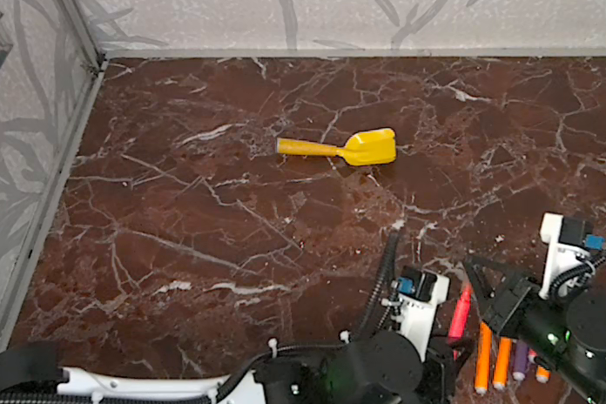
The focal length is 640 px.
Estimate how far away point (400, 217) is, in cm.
101.7
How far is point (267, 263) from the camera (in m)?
0.961
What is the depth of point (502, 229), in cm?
100.7
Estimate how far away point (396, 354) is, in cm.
57.9
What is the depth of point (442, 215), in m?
1.017
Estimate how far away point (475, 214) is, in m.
1.019
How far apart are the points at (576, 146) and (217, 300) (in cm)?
64.3
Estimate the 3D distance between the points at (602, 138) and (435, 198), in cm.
32.1
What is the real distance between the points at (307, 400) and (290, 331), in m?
0.311
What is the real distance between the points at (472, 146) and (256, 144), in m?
0.372
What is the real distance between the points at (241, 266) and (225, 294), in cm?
4.7
